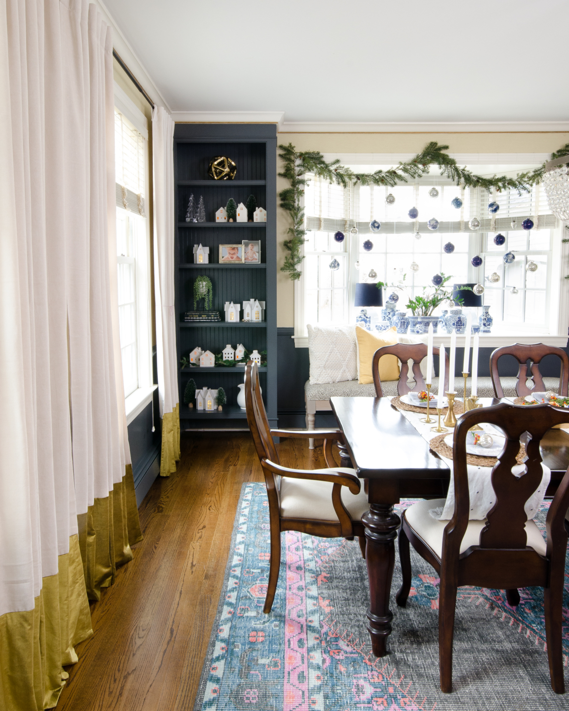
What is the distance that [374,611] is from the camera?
6.04ft

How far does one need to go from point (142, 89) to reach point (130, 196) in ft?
2.53

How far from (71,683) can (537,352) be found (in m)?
2.91

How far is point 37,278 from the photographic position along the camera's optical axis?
1575 mm

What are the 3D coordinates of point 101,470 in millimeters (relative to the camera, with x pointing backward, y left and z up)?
(-2182, 795, -500)

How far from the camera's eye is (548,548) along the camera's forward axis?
1672 mm

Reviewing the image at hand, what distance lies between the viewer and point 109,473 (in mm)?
2221

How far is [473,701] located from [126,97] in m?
3.40

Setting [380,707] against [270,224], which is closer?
[380,707]

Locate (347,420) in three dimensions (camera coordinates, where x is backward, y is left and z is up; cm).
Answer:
(-242, -30, -31)

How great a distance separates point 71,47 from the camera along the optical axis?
75.2 inches

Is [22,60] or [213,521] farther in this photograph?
[213,521]

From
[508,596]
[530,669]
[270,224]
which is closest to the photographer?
[530,669]

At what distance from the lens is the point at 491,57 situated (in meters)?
3.09

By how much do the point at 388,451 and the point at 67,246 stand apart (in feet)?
4.75

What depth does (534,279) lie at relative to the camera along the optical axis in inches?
195

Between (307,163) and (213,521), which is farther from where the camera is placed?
(307,163)

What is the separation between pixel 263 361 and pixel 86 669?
9.85 feet

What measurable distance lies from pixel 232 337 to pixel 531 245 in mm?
3069

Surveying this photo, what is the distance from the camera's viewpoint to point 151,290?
3.71 metres

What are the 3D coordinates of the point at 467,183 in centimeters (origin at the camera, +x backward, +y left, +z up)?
(-471, -172, 162)

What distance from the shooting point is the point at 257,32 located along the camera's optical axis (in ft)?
9.09

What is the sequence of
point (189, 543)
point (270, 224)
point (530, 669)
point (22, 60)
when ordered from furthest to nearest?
point (270, 224) → point (189, 543) → point (530, 669) → point (22, 60)
